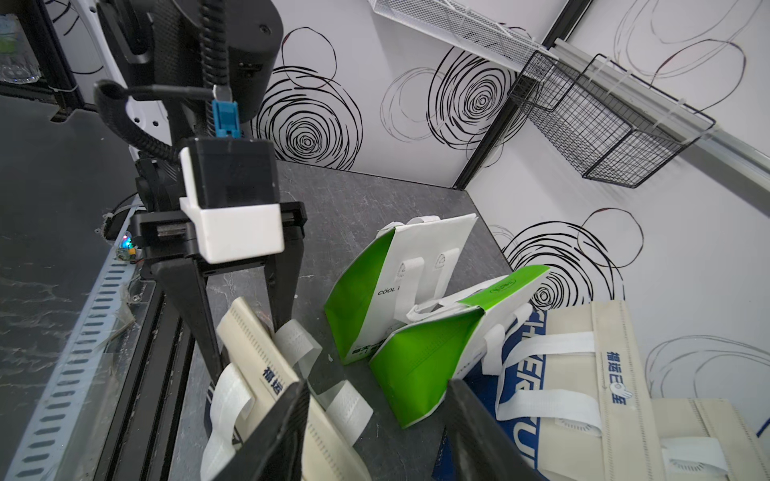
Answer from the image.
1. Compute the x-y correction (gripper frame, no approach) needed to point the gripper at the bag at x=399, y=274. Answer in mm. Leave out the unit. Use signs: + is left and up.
(-22, -77)
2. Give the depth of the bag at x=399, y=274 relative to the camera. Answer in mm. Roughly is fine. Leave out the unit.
297
